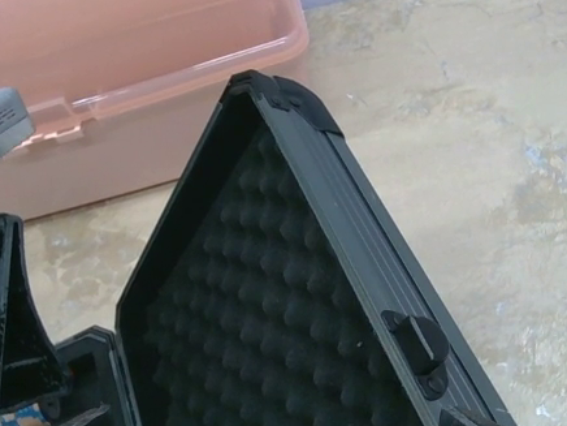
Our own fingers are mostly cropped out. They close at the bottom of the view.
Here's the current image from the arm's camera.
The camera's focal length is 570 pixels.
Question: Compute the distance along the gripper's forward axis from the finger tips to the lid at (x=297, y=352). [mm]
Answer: roughly 84 mm

